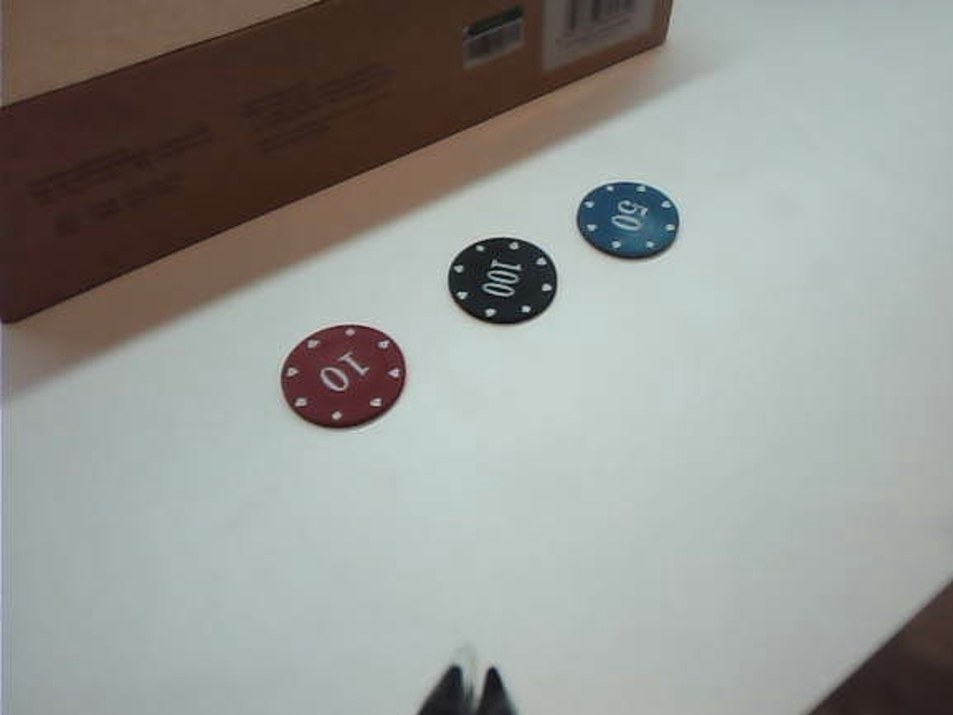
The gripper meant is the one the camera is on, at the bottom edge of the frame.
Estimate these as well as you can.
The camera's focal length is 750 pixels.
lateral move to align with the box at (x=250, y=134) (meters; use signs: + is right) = -0.091
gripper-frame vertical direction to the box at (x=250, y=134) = up
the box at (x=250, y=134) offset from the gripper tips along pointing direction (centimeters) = 19.8
